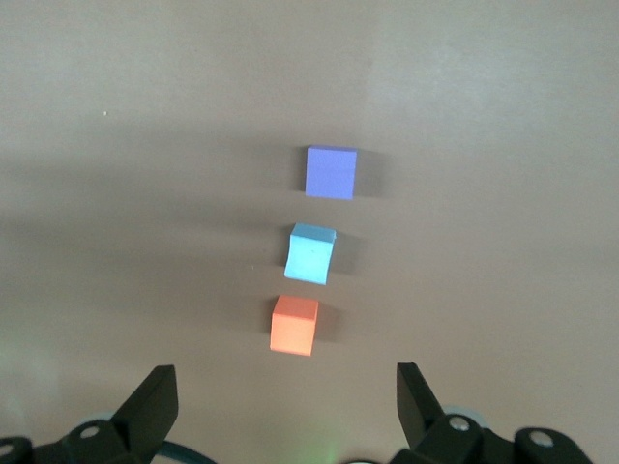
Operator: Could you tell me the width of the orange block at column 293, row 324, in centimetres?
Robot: 6.2 centimetres
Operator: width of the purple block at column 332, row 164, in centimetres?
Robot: 5.8 centimetres
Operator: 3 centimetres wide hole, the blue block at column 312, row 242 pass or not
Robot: No
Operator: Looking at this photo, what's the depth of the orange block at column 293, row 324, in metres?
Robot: 0.543 metres
